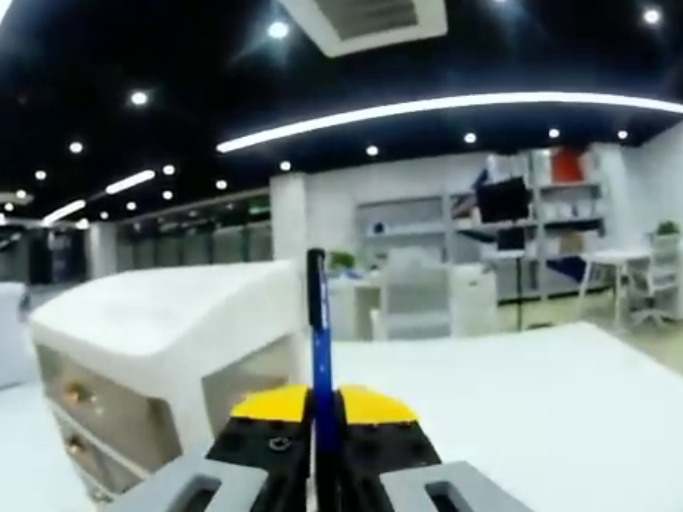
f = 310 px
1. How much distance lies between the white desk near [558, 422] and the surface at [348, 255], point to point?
Approximately 287 centimetres.
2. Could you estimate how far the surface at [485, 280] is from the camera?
Approximately 225 centimetres.
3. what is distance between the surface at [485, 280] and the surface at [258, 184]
Approximately 426 centimetres.
